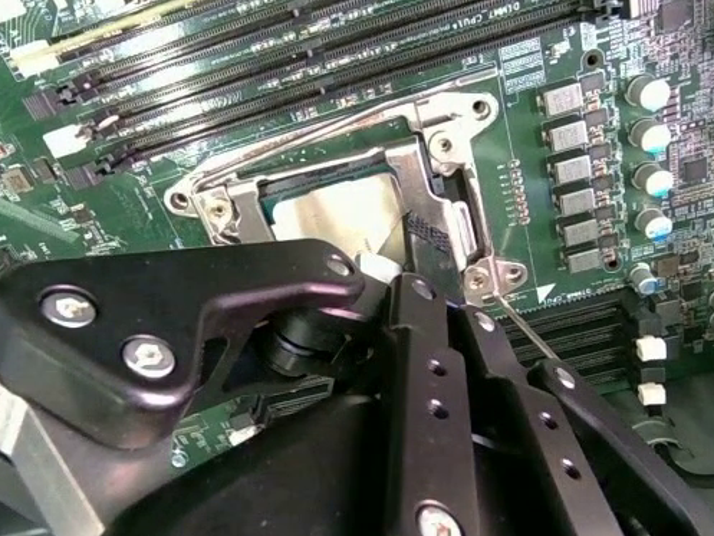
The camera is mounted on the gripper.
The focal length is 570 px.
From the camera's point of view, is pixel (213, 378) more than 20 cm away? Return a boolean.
false
